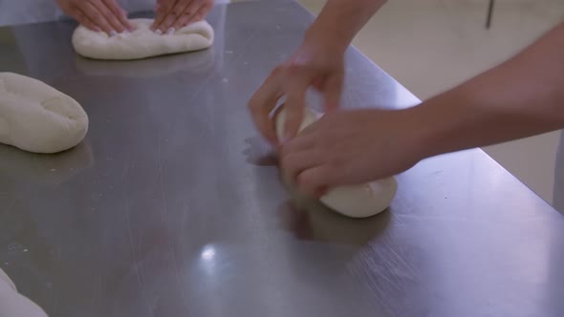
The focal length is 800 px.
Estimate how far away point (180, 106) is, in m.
1.33
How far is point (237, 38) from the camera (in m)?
1.59
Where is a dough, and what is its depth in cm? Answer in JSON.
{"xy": [141, 41], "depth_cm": 147.5}
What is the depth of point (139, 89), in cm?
138.5
